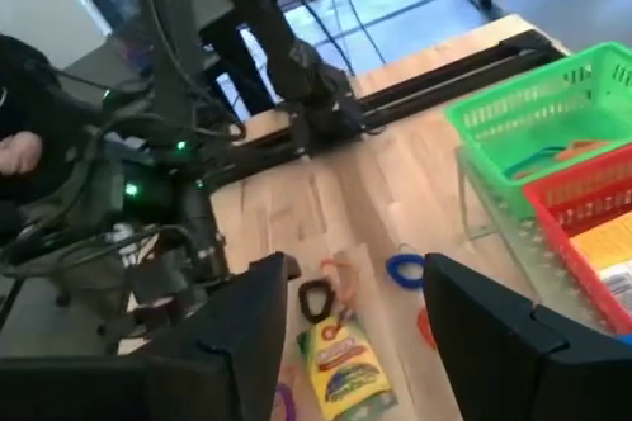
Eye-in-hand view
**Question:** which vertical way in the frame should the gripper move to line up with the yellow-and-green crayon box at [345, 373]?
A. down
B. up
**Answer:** A.

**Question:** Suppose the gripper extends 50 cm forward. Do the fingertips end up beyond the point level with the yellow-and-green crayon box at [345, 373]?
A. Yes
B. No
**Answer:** A.

